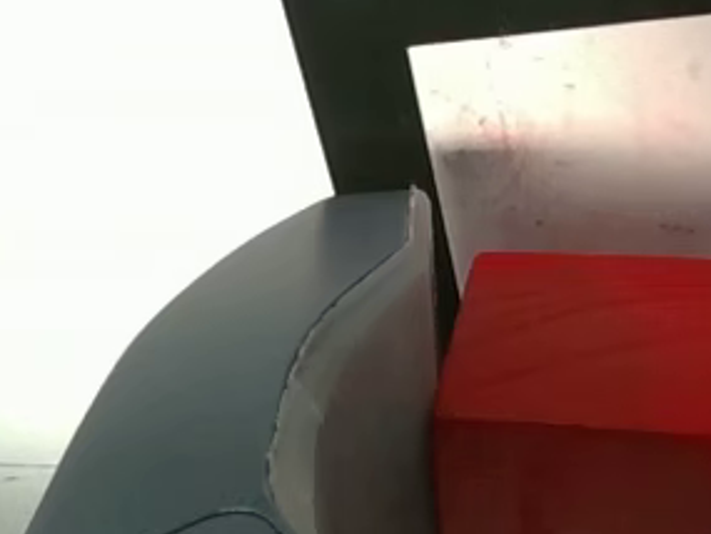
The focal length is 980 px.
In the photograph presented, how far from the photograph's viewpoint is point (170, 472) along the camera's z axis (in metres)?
0.081

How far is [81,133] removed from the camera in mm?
176

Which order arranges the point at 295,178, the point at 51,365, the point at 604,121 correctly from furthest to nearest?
the point at 51,365 > the point at 295,178 > the point at 604,121

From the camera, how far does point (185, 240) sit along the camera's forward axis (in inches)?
7.21

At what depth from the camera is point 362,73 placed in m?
0.154

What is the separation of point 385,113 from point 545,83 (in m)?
0.026

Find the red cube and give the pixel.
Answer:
(597, 412)

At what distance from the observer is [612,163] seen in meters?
0.150

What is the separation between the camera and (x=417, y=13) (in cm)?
14.6

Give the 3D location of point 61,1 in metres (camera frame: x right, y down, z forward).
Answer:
(-0.047, -0.043, 0.162)

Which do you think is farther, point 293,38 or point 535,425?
point 293,38

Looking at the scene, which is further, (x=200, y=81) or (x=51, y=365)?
(x=51, y=365)

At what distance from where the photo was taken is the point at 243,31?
15.6cm

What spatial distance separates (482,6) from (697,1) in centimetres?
3.0

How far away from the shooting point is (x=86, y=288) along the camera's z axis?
0.648 ft

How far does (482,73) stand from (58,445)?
0.139 meters

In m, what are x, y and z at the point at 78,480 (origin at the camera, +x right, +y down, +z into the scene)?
(-0.023, 0.018, 0.082)

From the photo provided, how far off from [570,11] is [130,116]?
7.7 cm
